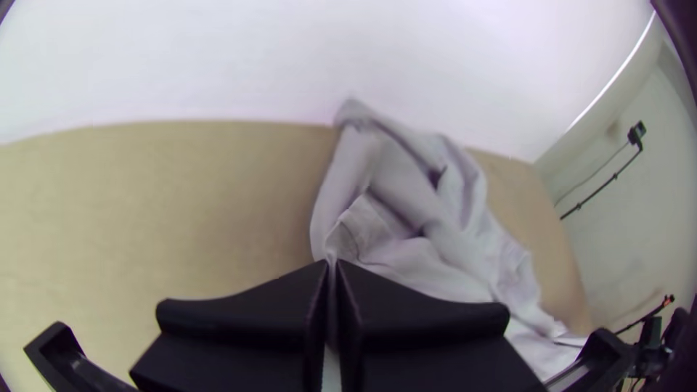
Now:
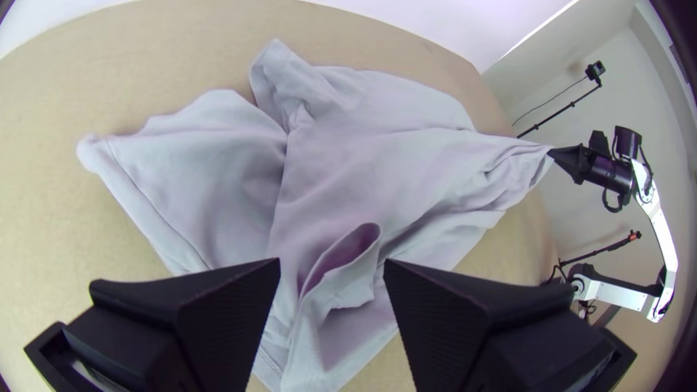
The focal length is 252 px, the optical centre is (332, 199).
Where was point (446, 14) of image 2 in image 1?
[516, 116]
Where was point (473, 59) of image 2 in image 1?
[529, 155]
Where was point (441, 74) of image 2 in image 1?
[512, 219]
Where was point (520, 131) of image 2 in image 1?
[563, 212]
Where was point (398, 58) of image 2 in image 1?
hidden
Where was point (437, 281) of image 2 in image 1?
on the gripper
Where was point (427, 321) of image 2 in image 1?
on the gripper
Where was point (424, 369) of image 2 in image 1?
on the gripper
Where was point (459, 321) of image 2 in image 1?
on the gripper
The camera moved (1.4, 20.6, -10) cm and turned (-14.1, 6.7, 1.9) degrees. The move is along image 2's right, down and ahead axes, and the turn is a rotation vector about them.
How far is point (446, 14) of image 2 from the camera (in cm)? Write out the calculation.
Same point in image 1: (516, 116)
Lens distortion: too large to triangulate
Estimated depth ~ 45.3 cm
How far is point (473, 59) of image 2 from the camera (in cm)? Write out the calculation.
Same point in image 1: (529, 155)
Lens distortion: too large to triangulate
Estimated depth ~ 68.9 cm
